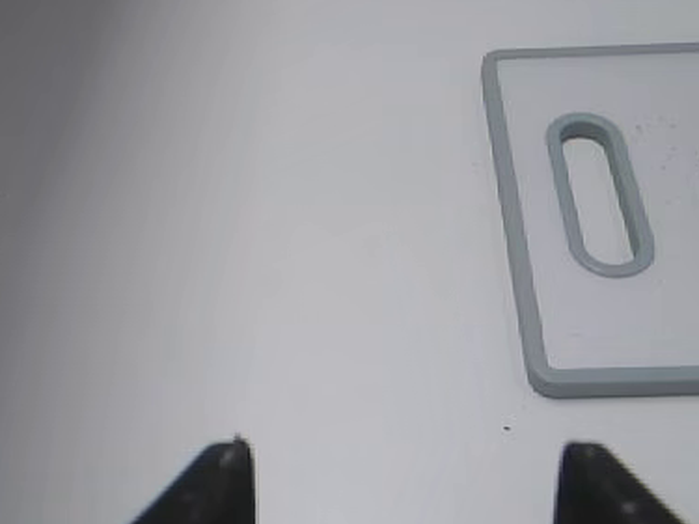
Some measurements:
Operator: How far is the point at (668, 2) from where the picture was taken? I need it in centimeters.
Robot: Somewhere near 56 cm.
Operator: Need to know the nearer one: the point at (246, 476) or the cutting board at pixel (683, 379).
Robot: The point at (246, 476) is the nearer one.
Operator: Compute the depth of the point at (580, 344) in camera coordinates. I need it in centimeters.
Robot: I'd say 40 cm.
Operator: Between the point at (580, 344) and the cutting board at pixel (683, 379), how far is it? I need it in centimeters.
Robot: They're about 4 cm apart.
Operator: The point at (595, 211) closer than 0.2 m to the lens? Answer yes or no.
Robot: No.
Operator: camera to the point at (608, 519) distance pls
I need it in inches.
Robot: It's roughly 4 in from the lens.
